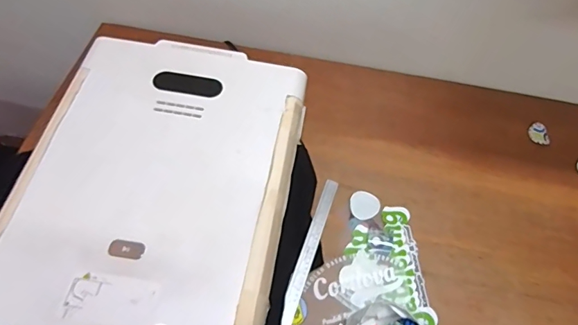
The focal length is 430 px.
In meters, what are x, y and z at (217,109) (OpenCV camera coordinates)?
(-0.124, -0.095, 0.765)

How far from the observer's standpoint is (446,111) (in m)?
1.03

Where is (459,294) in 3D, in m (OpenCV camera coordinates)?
(0.317, 0.244, 0.800)

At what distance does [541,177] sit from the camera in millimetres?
915

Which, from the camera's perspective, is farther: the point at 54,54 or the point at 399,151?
the point at 54,54

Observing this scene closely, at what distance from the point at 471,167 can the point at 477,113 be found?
167 mm

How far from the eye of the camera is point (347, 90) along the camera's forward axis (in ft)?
3.44

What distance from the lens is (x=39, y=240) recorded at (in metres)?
0.64

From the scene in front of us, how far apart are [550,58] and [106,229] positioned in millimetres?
998

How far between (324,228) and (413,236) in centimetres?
17.7

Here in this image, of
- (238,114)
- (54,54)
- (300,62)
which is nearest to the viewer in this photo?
(238,114)

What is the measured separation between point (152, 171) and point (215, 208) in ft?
0.39

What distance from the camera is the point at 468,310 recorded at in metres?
0.79

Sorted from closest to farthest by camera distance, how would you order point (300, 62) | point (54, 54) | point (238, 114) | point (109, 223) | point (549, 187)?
point (109, 223) → point (238, 114) → point (549, 187) → point (300, 62) → point (54, 54)

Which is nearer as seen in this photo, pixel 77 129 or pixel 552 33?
pixel 77 129

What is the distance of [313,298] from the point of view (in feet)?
2.58

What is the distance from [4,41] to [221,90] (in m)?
1.17

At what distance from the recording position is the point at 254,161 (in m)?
0.72

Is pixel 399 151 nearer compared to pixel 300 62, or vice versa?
pixel 399 151

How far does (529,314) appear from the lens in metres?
0.79

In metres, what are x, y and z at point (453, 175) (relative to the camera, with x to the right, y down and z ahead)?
(0.357, 0.028, 0.918)

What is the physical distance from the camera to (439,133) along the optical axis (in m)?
0.99

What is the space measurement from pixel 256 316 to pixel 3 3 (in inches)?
53.34
